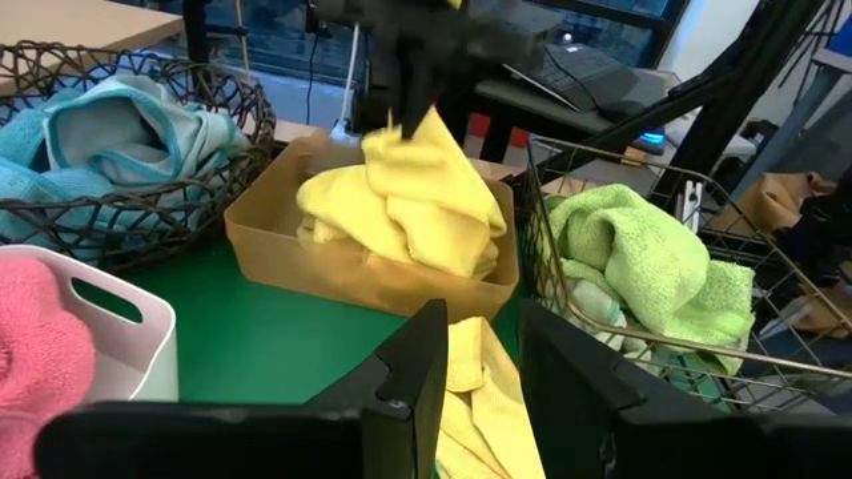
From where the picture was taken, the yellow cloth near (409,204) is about 36.2 cm away.
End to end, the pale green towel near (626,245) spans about 19.2 cm.
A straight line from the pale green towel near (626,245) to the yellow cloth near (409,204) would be 17.1 cm long.
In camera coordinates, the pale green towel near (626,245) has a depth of 31.0 cm.
